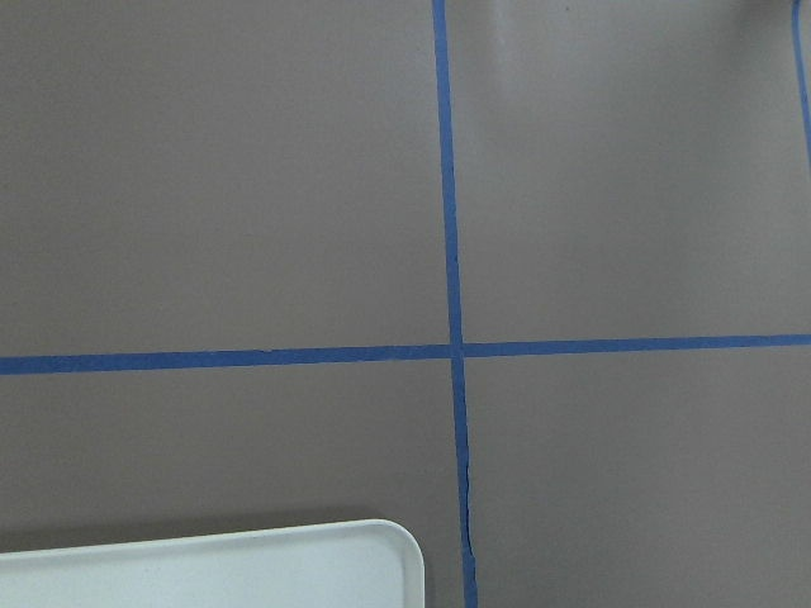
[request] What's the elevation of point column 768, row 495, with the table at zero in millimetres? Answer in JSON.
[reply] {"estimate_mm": 0}
